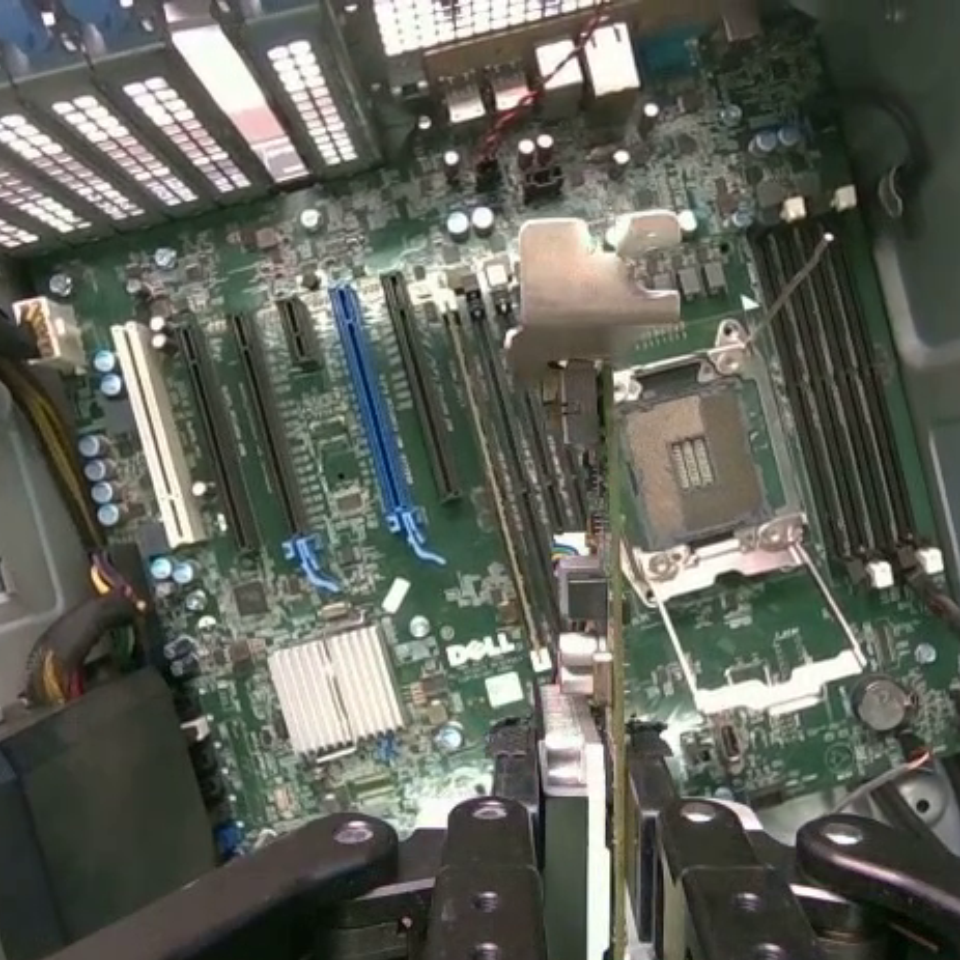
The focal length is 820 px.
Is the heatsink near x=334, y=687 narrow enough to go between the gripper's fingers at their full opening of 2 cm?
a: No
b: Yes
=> a
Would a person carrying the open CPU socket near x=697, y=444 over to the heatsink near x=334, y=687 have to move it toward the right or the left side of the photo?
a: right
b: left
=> b
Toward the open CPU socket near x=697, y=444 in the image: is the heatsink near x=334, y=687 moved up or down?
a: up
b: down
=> a
